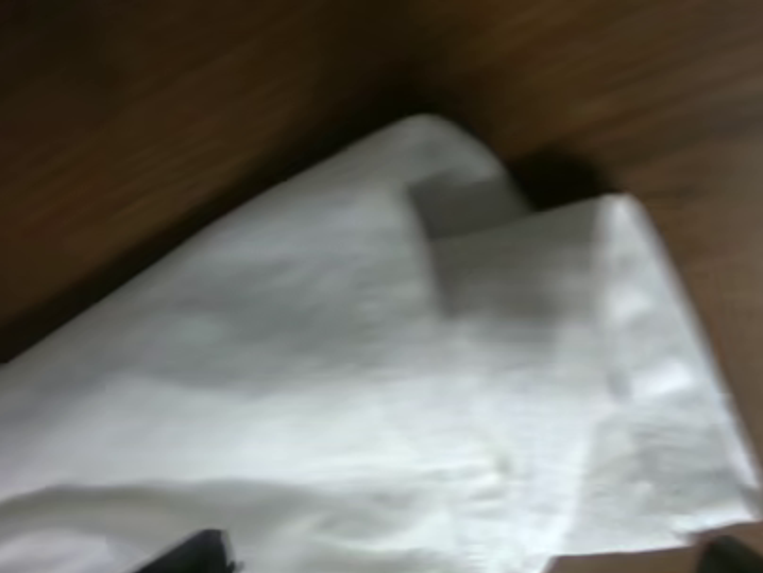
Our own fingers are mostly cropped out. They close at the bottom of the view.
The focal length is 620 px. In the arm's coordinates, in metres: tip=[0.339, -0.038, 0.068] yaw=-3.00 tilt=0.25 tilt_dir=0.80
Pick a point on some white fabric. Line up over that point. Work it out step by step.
White fabric: pixel (395, 386)
Going straight down, the gripper lands at: (515, 348)
Offset right in the picture ≈ -0.031 m
Offset up in the picture ≈ -0.016 m
Picture right, in the arm's axes = (cos(yaw), sin(yaw)) = (cos(-3.00), sin(-3.00)) = (-0.990, -0.141)
Picture up, in the arm's axes = (-sin(yaw), cos(yaw)) = (0.141, -0.990)
Move = offset right · picture right + offset up · picture up = -0.031 · (-0.990, -0.141) + (-0.016) · (0.141, -0.990) = (0.028, 0.020) m
New position = tip + move = (0.339, -0.038) + (0.028, 0.020) = (0.367, -0.018) m
Length of the move = √(0.028² + 0.020²) = 0.034 m
Lined up to begin with (within 0.02 m)? 0.034 ≥ 0.02, so no
